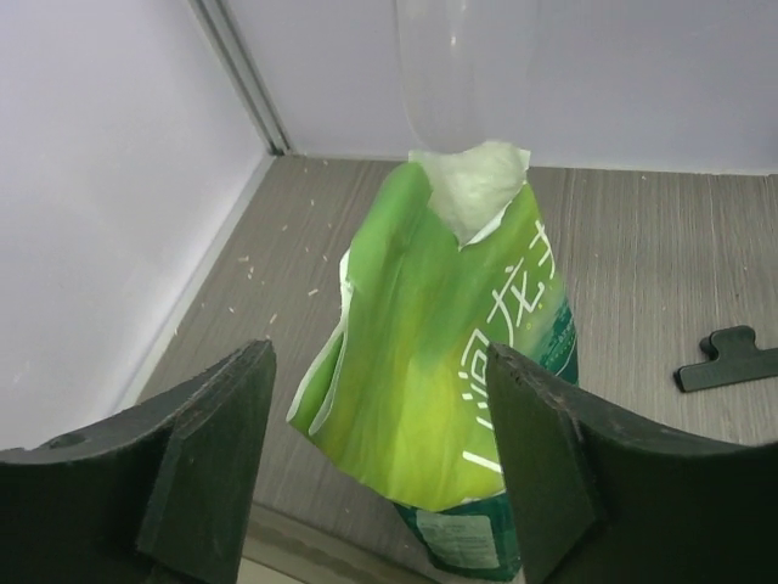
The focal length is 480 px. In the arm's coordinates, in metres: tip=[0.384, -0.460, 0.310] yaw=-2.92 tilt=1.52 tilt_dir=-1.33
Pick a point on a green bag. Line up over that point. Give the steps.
Green bag: at (450, 274)
Where the gripper would land: (414, 421)
Gap right in the picture ≈ 0.021 m
Gap up in the picture ≈ 0.070 m
Picture right, in the arm's axes = (cos(yaw), sin(yaw)) = (cos(-2.92), sin(-2.92)) = (-0.976, -0.220)
Picture up, in the arm's axes = (-sin(yaw), cos(yaw)) = (0.220, -0.976)
Move = gap right × picture right + gap up × picture up = 0.021 × (-0.976, -0.220) + 0.070 × (0.220, -0.976) = (-0.005, -0.073) m
New position = tip + move = (0.384, -0.460) + (-0.005, -0.073) = (0.379, -0.533) m
Length of the move = √((-0.005)² + (-0.073)²) = 0.073 m
Lined up to begin with (within 0.02 m)? 0.073 ≥ 0.02, so no
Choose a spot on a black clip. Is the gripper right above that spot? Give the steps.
Black clip: at (736, 361)
Where the gripper would land: (414, 421)
Gap right in the picture ≈ 0.231 m
Gap up in the picture ≈ 0.113 m
Picture right, in the arm's axes = (cos(yaw), sin(yaw)) = (cos(-2.92), sin(-2.92)) = (-0.976, -0.220)
Picture up, in the arm's axes = (-sin(yaw), cos(yaw)) = (0.220, -0.976)
Move = gap right × picture right + gap up × picture up = 0.231 × (-0.976, -0.220) + 0.113 × (0.220, -0.976) = (-0.201, -0.161) m
New position = tip + move = (0.384, -0.460) + (-0.201, -0.161) = (0.183, -0.621) m
Length of the move = √((-0.201)² + (-0.161)²) = 0.258 m
Lined up (within 0.02 m)? 0.258 ≥ 0.02, so no
